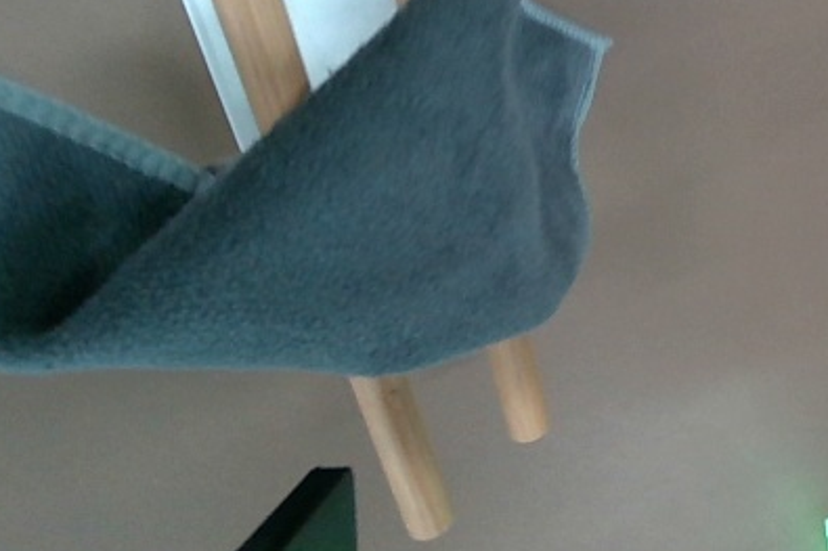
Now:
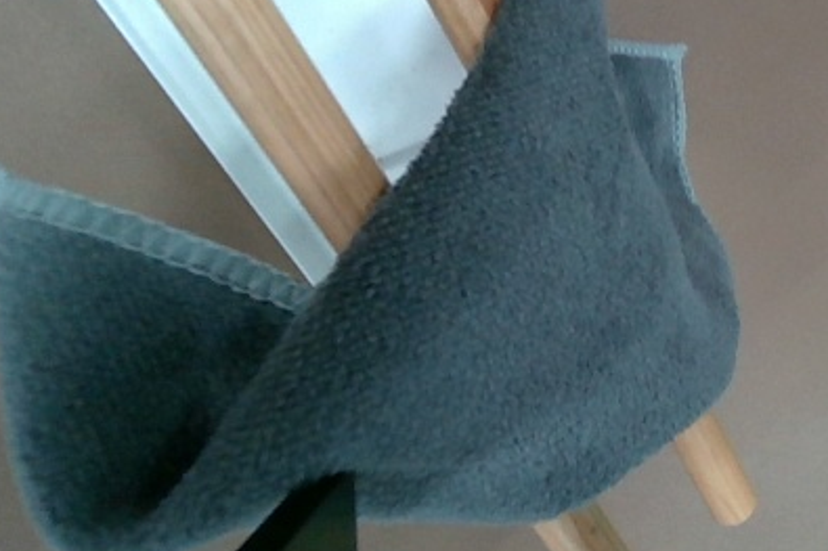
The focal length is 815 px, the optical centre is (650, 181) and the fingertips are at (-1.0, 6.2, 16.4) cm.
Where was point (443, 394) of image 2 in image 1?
[299, 270]
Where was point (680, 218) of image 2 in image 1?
[555, 181]
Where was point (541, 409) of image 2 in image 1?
[374, 298]
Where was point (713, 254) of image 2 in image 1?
[574, 216]
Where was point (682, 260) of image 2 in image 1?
[537, 214]
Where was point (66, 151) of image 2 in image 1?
out of view
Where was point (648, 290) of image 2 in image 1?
[488, 229]
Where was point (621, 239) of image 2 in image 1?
[473, 186]
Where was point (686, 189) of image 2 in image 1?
[571, 159]
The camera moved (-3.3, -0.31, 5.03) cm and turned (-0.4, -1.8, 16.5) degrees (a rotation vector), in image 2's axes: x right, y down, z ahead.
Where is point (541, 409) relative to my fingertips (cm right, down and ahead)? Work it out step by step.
Same point in image 1: (374, 298)
Lens distortion: small
With the camera's turn undone = (374, 298) rotated by (0.4, 1.8, -16.5) degrees = (445, 360)
Shift in x = 445 − 541 = -96 px
Pixels from centre = 445 − 650 = -205 px
Depth = (focal length × move right − pixels from centre × move ahead) ÷ shift = (815 × (-3.3) − (-205) × 5.03) ÷ (-96) = (-2689.5 − (-1031.15)) ÷ (-96) = -1658.35 ÷ (-96) = 17.3 cm
Right of the camera = (x − centre x) × depth ÷ focal length = (541 − 650) × 17.3 ÷ 815 = -2.3 cm
Down from the camera = (y − centre y) × depth ÷ focal length = (409 − 181) × 17.3 ÷ 815 = 4.8 cm
Offset = (right, down, depth) − fingertips = (-2.3, 4.8, 17.3) − (-1.0, 6.2, 16.4) = (-1.3, -1.4, 0.9) cm
If I closed now, would that point be between the fingertips? maybe
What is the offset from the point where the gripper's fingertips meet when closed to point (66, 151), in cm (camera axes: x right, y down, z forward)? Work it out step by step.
Same point in image 1: out of view, so can't triangulate
Depth by eye ≈ 22.9 cm
Right of the camera ≈ -16.6 cm
Down from the camera ≈ -0.8 cm
Offset = (right, down, depth) − fingertips = (-16.6, -0.8, 22.9) − (-1.0, 6.2, 16.4) = (-15.6, -7.0, 6.5) cm
If I closed now, would that point be between the fingertips? no
